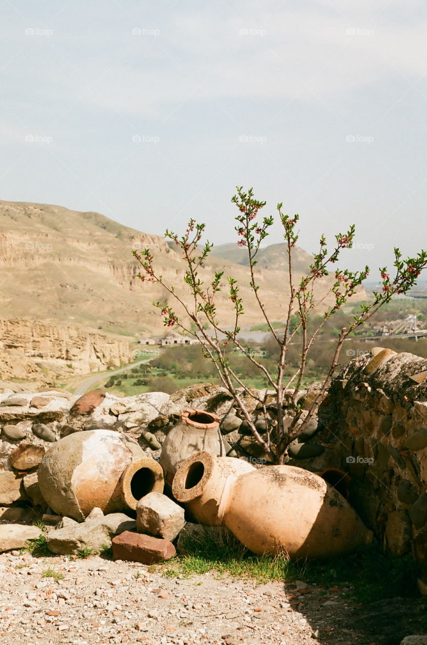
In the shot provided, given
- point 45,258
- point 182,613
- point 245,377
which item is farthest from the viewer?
point 45,258

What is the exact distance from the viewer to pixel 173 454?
15.8 ft

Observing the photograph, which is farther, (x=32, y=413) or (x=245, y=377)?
(x=245, y=377)

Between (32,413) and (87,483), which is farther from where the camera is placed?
(32,413)

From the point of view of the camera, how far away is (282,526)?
388cm

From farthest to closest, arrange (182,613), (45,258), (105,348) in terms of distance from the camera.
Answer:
(45,258) → (105,348) → (182,613)

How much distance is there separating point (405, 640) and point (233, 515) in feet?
5.84

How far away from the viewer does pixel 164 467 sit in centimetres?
491

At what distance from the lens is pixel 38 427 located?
577 centimetres

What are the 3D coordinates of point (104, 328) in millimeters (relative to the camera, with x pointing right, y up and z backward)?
(-2494, -148, -12808)

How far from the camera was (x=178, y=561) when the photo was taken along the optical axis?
4.08m

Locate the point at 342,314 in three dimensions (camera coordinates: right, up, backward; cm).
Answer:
(142, 9, -614)

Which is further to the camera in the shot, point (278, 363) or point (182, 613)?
point (278, 363)

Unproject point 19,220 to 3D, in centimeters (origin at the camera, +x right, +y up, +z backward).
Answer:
(-982, 517, -2829)

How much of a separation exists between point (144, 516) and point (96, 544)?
0.47 m

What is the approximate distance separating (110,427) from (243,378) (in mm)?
1889

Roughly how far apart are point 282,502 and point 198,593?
0.83 m

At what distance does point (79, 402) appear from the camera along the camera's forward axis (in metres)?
5.87

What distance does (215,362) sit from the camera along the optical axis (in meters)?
5.06

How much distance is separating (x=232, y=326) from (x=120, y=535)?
2.61 m

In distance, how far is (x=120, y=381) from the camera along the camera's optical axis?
7.85m

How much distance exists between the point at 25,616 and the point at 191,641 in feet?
3.64

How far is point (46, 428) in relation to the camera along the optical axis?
5.78 metres
